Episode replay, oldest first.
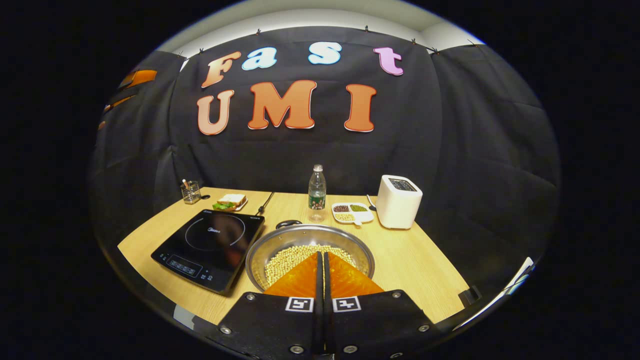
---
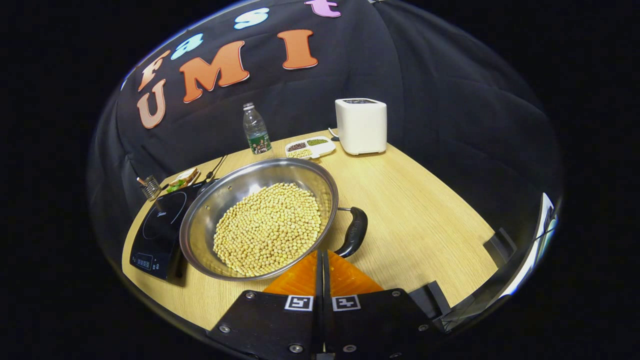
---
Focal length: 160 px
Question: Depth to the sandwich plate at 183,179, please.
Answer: roughly 43.8cm

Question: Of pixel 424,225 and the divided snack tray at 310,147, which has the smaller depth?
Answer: pixel 424,225

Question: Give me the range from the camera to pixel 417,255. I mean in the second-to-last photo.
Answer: roughly 37.0cm

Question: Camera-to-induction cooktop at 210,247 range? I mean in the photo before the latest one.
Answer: roughly 31.1cm

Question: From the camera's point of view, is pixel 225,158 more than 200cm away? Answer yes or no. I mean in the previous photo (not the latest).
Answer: no

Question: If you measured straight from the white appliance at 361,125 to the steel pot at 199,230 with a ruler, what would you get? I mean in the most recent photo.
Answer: roughly 46.1cm

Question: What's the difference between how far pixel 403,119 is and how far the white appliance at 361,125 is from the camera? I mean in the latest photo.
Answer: roughly 39.9cm

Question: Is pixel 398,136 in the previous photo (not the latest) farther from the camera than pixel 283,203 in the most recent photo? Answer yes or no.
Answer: yes

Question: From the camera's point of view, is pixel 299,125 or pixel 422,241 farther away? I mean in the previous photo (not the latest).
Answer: pixel 299,125

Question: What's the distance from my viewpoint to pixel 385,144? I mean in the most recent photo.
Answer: roughly 42.5cm

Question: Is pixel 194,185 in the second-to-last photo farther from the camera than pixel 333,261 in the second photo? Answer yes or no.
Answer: yes

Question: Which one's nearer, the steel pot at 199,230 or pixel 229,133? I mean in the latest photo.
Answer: the steel pot at 199,230

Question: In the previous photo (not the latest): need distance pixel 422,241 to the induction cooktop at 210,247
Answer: roughly 64.8cm

